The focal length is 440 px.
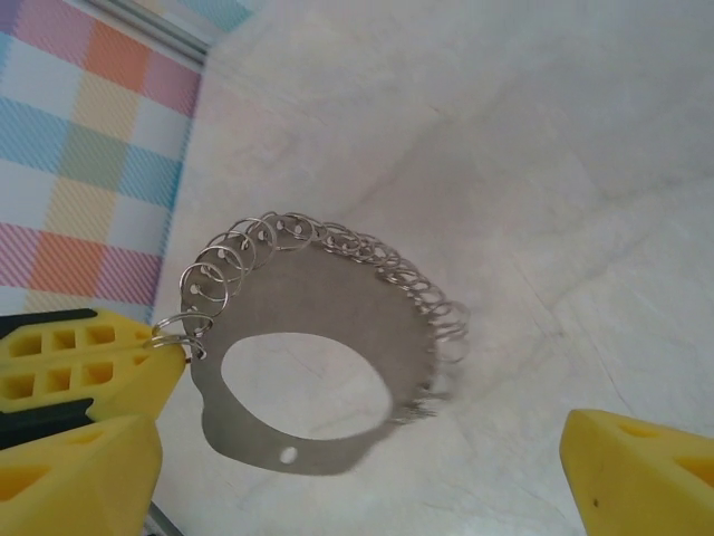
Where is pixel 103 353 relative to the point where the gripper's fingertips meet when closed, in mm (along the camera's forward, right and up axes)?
(72, -96, 3)

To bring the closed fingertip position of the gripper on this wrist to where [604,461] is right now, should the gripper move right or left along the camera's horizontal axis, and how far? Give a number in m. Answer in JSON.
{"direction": "right", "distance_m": 0.044}

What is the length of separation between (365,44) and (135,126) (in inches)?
19.08

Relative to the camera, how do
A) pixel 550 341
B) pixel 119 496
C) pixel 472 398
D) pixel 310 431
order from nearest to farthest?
pixel 119 496 → pixel 550 341 → pixel 472 398 → pixel 310 431

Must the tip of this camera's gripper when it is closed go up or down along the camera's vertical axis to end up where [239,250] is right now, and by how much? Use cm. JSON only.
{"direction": "up", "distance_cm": 4.3}

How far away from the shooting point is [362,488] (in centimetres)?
33.2

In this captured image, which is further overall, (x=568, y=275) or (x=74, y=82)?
(x=74, y=82)

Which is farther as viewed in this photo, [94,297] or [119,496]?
[94,297]

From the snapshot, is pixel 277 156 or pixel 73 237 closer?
pixel 277 156

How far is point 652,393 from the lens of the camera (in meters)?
0.215

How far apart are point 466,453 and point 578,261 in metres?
0.137

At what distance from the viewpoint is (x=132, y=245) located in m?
0.734

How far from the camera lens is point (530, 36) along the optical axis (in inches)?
11.97

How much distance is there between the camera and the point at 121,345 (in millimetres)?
169

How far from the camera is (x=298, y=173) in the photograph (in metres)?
0.478

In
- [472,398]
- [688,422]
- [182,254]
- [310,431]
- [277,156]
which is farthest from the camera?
[182,254]

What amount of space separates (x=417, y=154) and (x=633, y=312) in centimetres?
19.8

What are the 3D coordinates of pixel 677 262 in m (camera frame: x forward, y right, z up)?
(0.218, 0.164, 0.003)

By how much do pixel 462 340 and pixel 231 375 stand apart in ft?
0.980

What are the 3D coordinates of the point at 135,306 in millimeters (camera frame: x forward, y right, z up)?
(739, -366, -63)

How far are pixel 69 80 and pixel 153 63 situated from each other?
0.468 feet

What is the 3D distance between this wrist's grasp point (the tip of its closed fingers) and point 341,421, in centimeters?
28.2

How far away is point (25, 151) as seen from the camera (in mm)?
632

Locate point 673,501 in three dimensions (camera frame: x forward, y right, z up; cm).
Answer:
(6.3, 4.6, -3.3)

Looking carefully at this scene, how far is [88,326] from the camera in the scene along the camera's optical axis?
0.564ft

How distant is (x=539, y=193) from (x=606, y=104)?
6.3cm

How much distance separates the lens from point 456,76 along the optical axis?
0.345 metres
